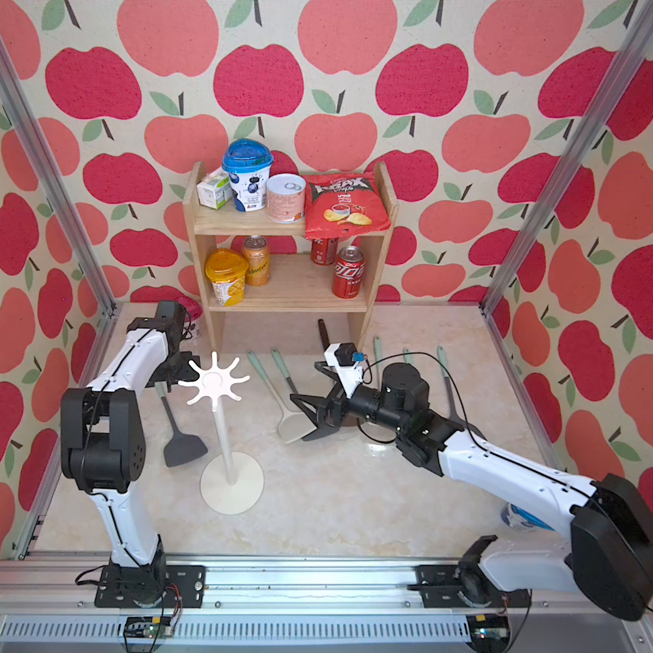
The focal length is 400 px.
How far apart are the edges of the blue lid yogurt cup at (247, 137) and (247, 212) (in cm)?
13.4
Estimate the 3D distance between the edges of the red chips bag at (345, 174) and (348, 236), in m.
0.157
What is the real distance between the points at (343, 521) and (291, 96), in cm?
90.5
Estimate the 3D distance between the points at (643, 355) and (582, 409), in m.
0.194
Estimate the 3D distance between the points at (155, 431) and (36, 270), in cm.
46.2
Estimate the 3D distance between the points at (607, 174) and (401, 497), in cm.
80.0
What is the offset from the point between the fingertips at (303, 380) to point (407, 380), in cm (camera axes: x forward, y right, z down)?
-15.3, 14.9, -1.6
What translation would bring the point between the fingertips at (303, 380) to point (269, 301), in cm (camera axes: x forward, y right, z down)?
18.5, -6.9, -17.0
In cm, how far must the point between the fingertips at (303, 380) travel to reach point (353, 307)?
26.5
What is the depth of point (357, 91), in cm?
83.9
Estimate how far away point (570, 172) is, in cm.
92.2
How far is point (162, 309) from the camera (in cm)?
79.3
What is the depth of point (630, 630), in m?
0.724
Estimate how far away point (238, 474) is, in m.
0.896
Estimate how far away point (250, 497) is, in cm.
86.2
